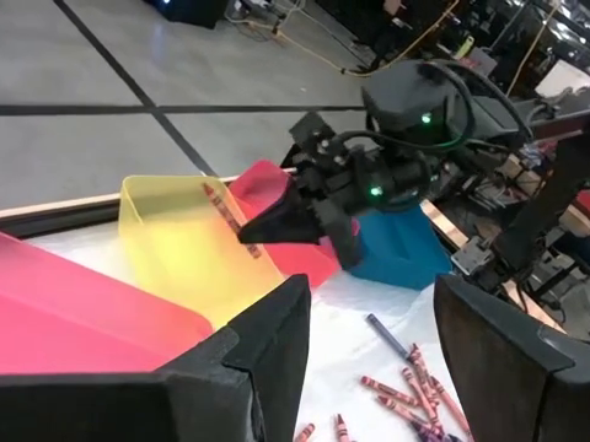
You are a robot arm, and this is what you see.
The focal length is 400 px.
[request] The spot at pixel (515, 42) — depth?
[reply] I'd estimate 4.252 m.
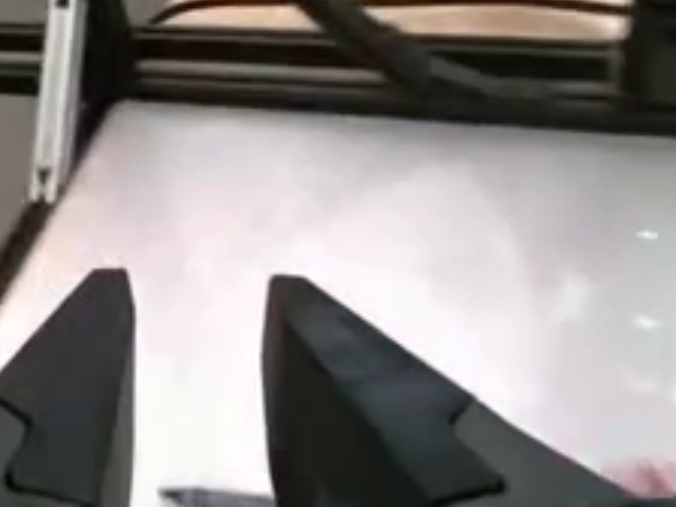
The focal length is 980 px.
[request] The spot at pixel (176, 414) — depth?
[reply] I'd estimate 0.506 m.
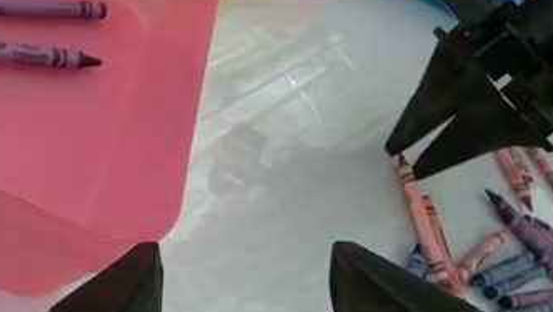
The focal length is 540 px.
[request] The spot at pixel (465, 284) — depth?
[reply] I'd estimate 0.348 m.
